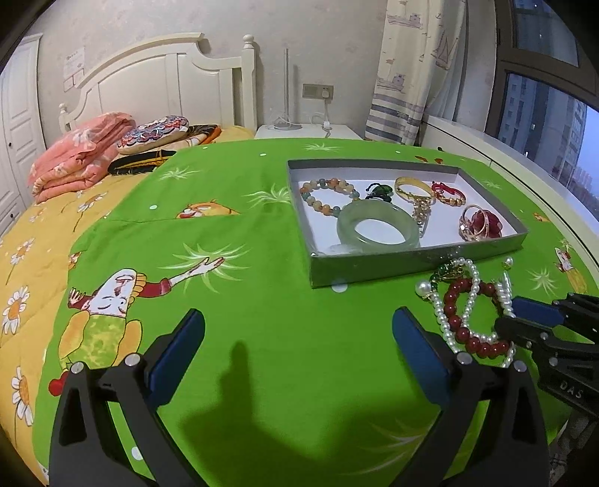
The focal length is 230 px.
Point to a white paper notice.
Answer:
[74, 71]

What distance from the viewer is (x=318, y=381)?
0.119 metres

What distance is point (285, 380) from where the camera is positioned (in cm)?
12.0

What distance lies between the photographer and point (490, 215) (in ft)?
0.702

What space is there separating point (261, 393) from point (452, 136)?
2.916 feet

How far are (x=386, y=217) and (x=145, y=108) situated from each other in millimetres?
1514

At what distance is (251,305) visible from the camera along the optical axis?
158mm

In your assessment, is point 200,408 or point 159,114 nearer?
point 200,408

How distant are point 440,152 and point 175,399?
659 mm

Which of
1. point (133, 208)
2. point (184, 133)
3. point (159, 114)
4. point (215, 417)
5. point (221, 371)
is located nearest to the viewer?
point (215, 417)

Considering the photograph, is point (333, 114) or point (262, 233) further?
point (333, 114)

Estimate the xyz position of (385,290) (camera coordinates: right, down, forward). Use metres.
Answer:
(0.067, 0.034, 0.169)

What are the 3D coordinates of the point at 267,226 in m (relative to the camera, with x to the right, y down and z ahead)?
(-0.031, -0.020, 0.224)

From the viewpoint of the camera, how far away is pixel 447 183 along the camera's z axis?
0.317 meters

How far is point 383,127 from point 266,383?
112.7cm

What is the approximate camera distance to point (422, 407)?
0.328 ft

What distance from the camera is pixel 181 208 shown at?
24.9 cm

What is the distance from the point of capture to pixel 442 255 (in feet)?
0.554
